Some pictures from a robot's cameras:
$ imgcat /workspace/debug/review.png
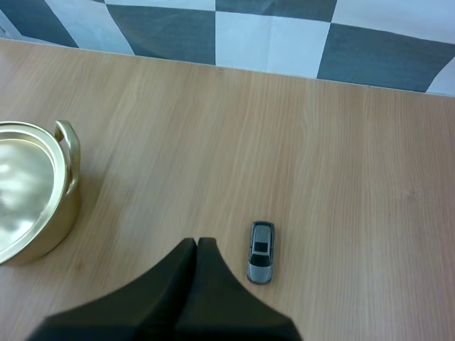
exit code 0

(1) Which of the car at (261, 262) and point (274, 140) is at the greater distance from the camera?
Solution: Point (274, 140)
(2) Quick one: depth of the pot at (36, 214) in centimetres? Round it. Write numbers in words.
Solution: Twenty-seven centimetres
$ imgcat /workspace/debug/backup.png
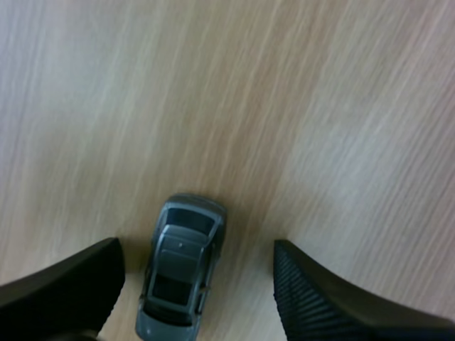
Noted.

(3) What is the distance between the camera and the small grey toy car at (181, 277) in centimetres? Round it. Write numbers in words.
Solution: Ten centimetres
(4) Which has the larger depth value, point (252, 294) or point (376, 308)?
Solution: Point (252, 294)
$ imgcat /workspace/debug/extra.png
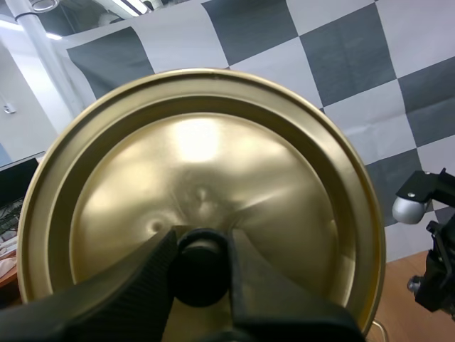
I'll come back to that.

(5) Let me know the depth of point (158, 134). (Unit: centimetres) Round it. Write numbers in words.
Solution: Fifteen centimetres
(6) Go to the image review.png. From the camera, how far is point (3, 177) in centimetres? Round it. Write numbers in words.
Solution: Twenty-nine centimetres
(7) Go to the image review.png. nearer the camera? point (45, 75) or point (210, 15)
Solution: Point (210, 15)
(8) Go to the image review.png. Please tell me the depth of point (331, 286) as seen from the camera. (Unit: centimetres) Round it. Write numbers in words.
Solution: Thirty centimetres
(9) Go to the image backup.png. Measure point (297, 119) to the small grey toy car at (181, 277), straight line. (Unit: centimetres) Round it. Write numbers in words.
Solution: Seven centimetres
